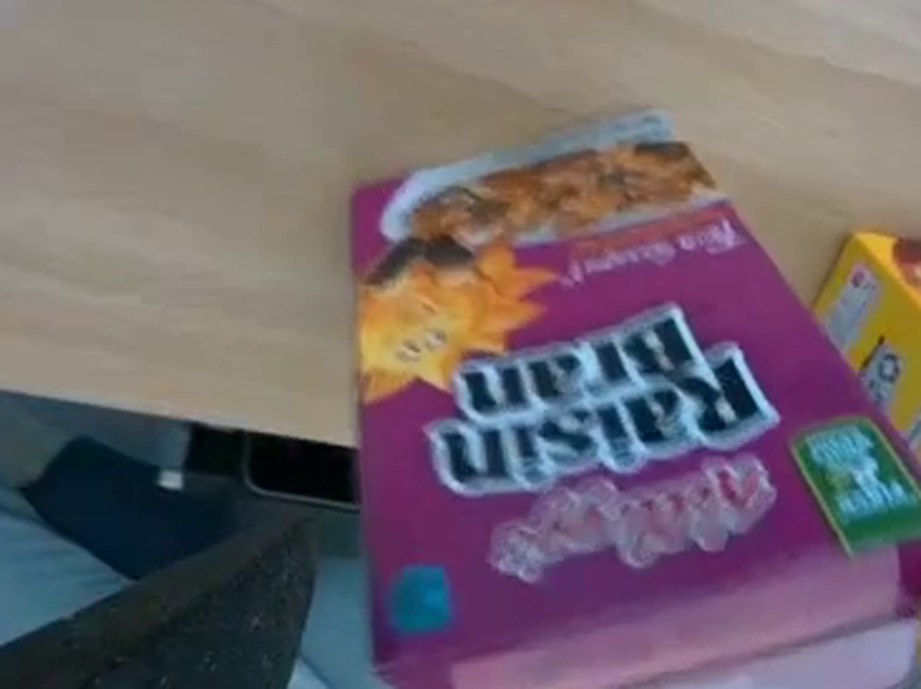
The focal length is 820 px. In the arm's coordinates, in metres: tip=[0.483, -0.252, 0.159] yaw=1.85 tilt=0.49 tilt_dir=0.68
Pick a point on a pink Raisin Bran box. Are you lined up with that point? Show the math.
Pink Raisin Bran box: at (617, 426)
Where the gripper would land: (625, 550)
Gap right in the image ≈ 0.003 m
Gap up in the image ≈ 0.006 m
Image right, in the arm's axes = (cos(yaw), sin(yaw)) = (cos(1.85), sin(1.85)) = (-0.276, 0.961)
Image up, in the arm's axes = (-sin(yaw), cos(yaw)) = (-0.961, -0.276)
Move = gap right * image right + gap up * image up = 0.003 * (-0.276, 0.961) + 0.006 * (-0.961, -0.276) = (-0.007, 0.001) m
Goal = tip + move = (0.483, -0.252) + (-0.007, 0.001) = (0.476, -0.251) m
Distance to move = sqrt((-0.007)^2 + 0.001^2) = 0.007 m
Lined up (within 0.02 m)? 0.007 < 0.02, so yes
